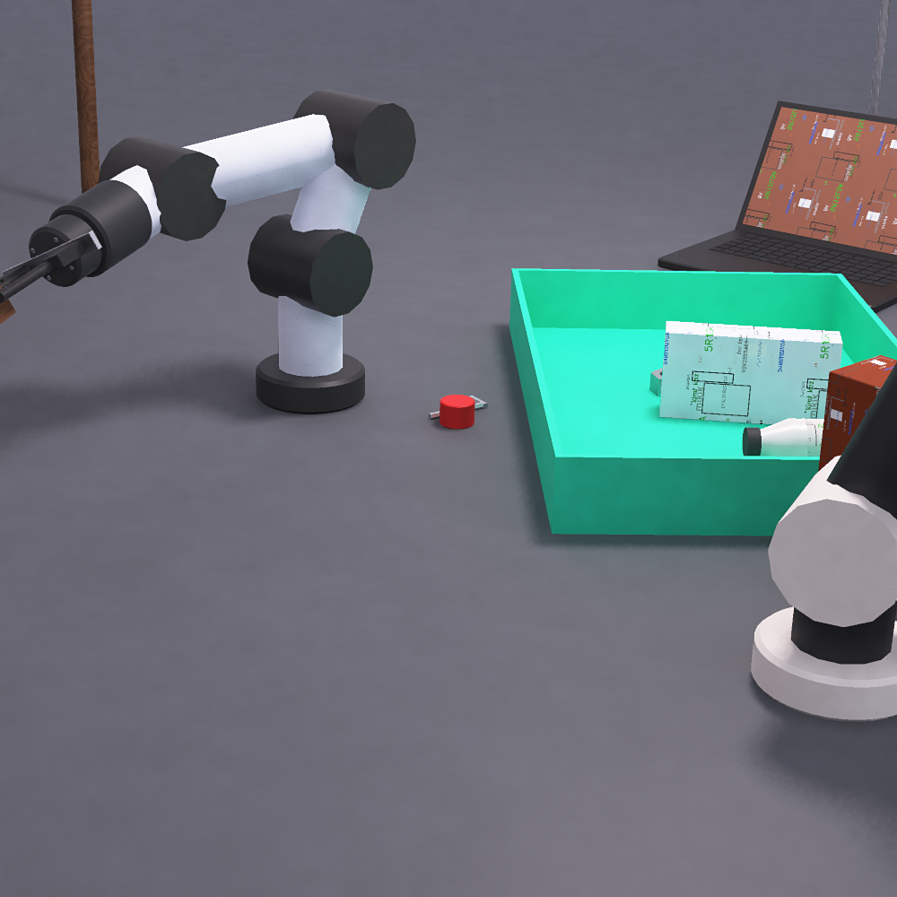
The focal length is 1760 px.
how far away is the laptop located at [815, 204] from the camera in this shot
Roughly 2.51 m
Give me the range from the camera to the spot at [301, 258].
Roughly 1.80 m
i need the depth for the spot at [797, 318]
Roughly 2.15 m
